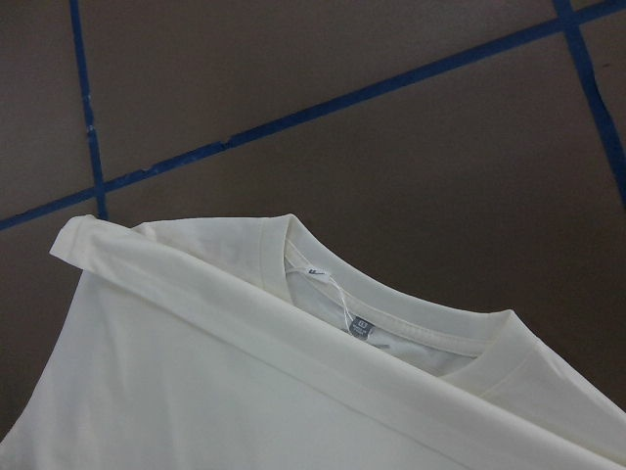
**Question:** Pixel <73, 198> closer than 60 cm to the lens? Return JSON.
**Answer:** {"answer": true}

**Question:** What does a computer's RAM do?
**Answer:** It temporarily holds the data and programs that the computer is using.

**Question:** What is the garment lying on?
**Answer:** A dark brown surface

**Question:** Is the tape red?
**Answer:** No, it's blue.

**Question:** How far is the collar at pixel <362, 326> from me, looking through this camera in centimetres? Roughly is fine. Return JSON.
**Answer:** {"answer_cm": 32}

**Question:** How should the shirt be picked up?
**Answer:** Pinch the fabric gently and lift slowly so that it doesn't snag or bunch up.

